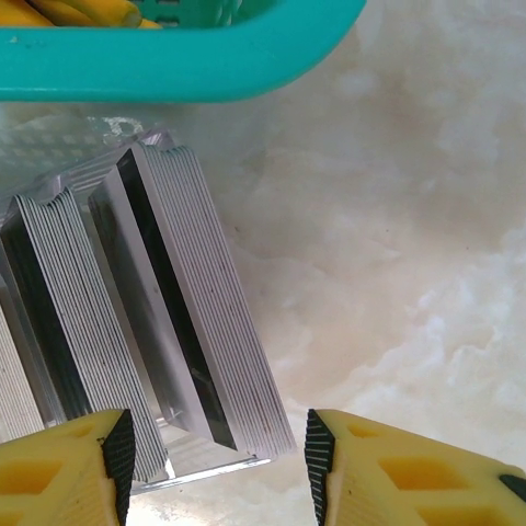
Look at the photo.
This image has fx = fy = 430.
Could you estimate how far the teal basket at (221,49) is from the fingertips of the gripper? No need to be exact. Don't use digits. Eight centimetres
